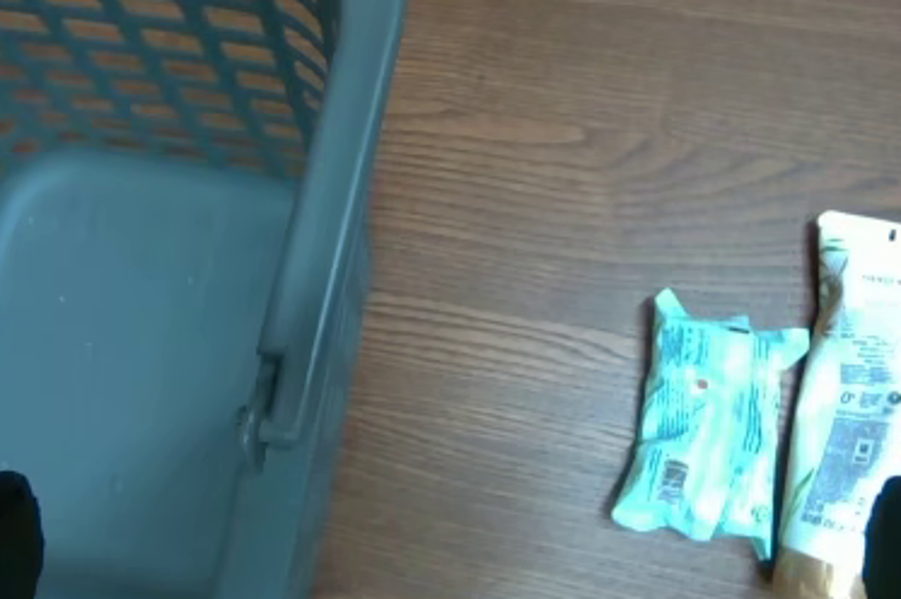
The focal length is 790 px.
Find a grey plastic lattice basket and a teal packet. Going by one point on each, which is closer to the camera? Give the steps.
Grey plastic lattice basket: pixel (35, 13), depth ≈ 32.1 cm
Teal packet: pixel (706, 457), depth ≈ 40.1 cm
Compare the depths: 32.1 < 40.1
Closer to the camera: grey plastic lattice basket
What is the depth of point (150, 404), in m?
0.43
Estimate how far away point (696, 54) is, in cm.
49.3
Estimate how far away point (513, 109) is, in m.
0.49
